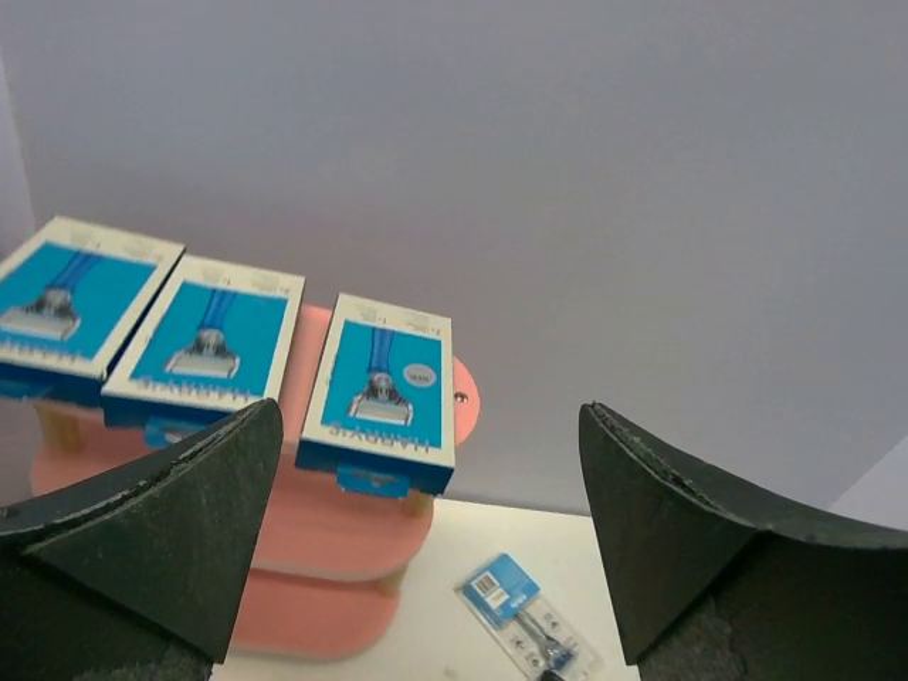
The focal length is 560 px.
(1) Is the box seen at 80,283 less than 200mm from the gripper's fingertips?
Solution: Nope
